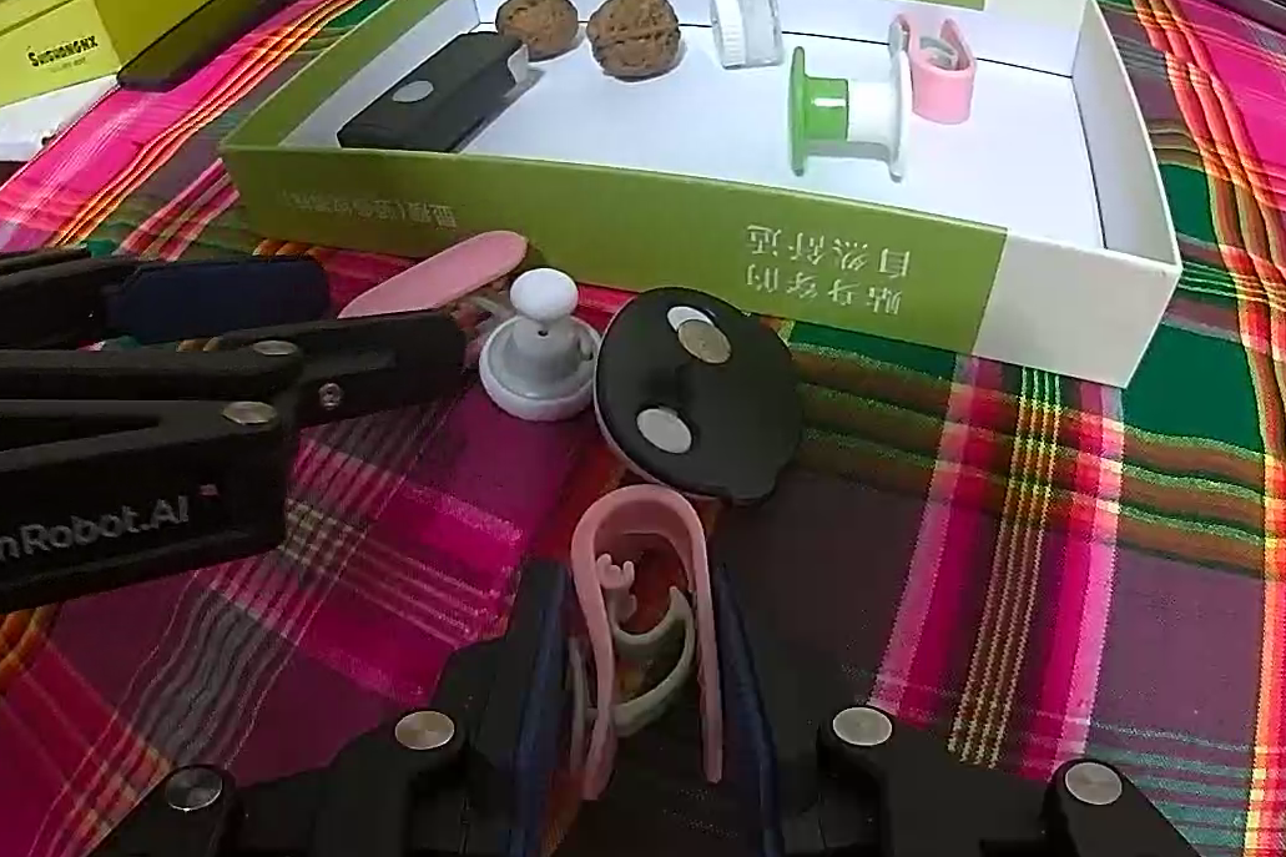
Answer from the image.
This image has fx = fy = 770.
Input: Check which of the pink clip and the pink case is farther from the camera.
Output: the pink case
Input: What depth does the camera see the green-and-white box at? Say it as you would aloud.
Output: one hundred fifty-six millimetres
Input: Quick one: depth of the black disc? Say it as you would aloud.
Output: one hundred thirty-five millimetres
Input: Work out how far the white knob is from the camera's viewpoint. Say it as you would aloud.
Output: one hundred forty-four millimetres
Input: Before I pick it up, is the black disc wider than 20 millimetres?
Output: yep
